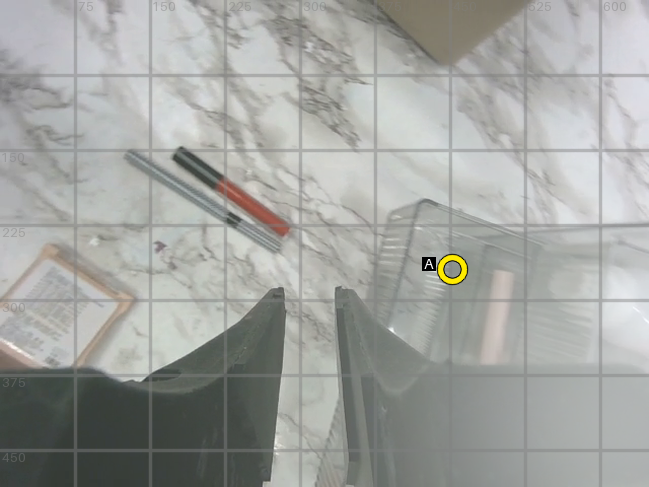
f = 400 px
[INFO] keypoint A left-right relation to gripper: Right
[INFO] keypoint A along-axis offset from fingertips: 12.2 centimeters
